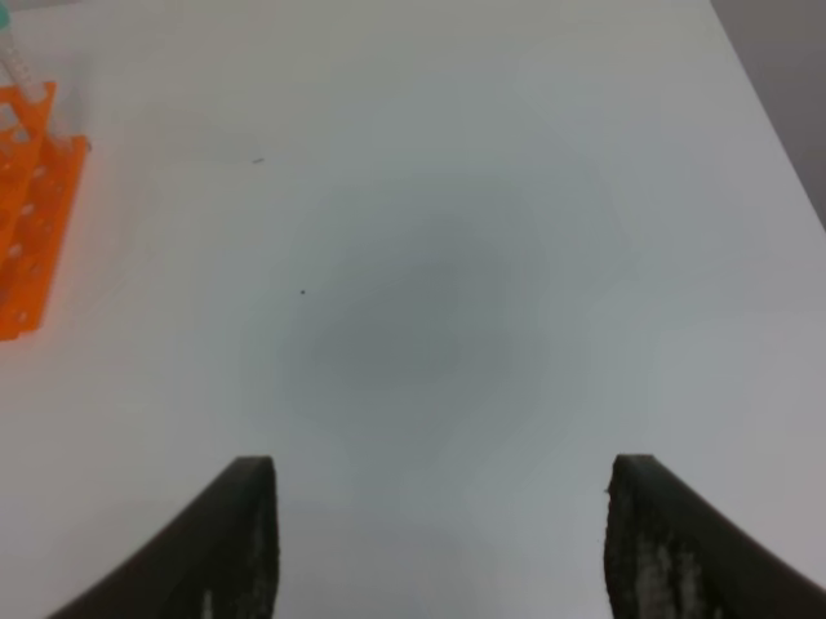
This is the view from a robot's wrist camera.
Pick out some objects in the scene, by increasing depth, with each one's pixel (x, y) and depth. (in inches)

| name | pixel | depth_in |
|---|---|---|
| clear plastic tube | [20, 72] | 19.6 |
| orange plastic rack | [39, 178] | 20.2 |

